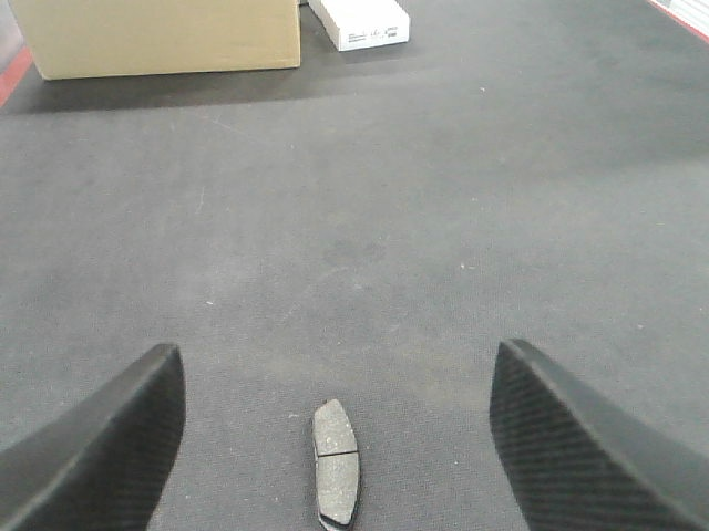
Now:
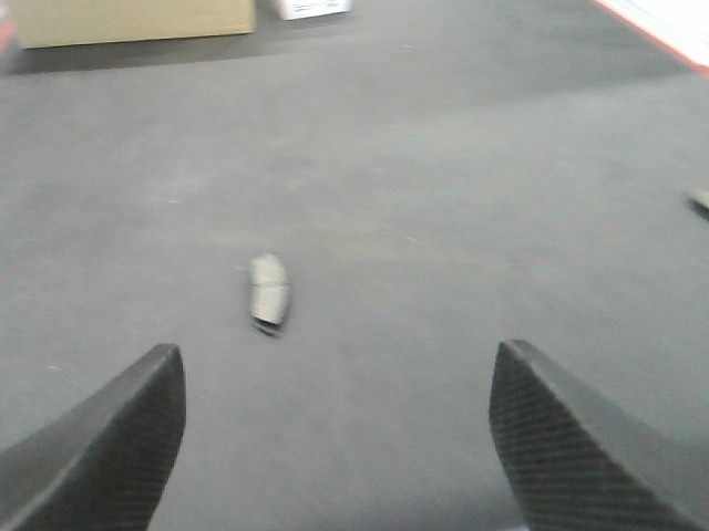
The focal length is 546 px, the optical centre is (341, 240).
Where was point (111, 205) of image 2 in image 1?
[134, 305]
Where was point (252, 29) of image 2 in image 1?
[298, 63]
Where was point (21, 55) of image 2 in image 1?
[39, 88]
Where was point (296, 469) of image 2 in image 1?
out of view
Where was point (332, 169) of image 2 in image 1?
[406, 263]
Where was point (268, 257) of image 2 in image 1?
[332, 405]
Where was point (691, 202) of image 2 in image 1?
out of view
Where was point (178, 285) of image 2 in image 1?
[216, 441]
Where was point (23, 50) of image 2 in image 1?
[42, 81]
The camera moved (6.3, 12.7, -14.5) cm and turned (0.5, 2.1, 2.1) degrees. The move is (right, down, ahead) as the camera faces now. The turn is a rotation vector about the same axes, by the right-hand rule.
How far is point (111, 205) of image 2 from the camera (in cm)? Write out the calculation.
In image 1: (134, 305)
Lens distortion: small
Corrected for the turn = (134, 305) rotated by (-0.5, -2.1, -2.1) degrees = (113, 319)
Parallax in y = 319 - 205 = 114 px
Pixels from centre = 319 - 240 = 79 px
Depth = (focal length × move down - pixels from centre × move ahead) / parallax = (546 × 12.7 - 79 × (-14.5)) / 114 = (6934.2 - (-1145.5)) / 114 = 8079.7 / 114 = 70.9 cm
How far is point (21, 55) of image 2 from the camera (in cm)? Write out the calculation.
In image 1: (39, 88)
Lens distortion: small
Corrected for the turn = (39, 88) rotated by (-0.5, -2.1, -2.1) degrees = (8, 102)
Parallax in y = 102 - 55 = 47 px
Pixels from centre = 102 - 240 = -138 px
Depth = (focal length × move down - pixels from centre × move ahead) / parallax = (546 × 12.7 - (-138) × (-14.5)) / 47 = (6934.2 - 2001) / 47 = 4933.2 / 47 = 105.0 cm
